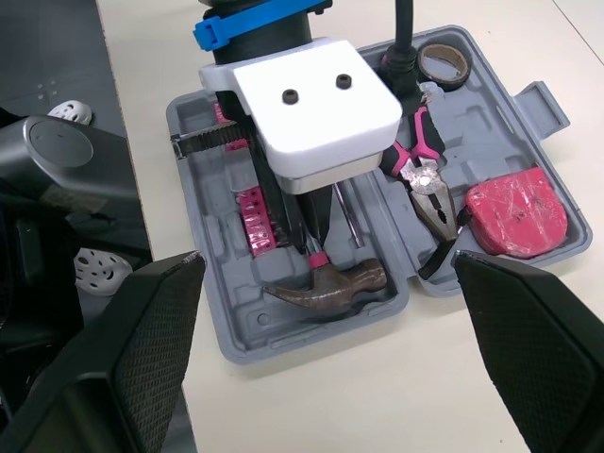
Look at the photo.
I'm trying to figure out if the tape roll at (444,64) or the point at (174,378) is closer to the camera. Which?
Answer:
point at (174,378)
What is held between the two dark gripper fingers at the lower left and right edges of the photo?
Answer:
Nothing is held between those two fingers.
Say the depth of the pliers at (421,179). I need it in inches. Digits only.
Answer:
9.9
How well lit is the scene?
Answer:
Brightly and evenly lit
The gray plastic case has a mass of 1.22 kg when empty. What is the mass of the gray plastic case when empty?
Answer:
1.22 kg
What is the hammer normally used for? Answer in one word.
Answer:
Hammering
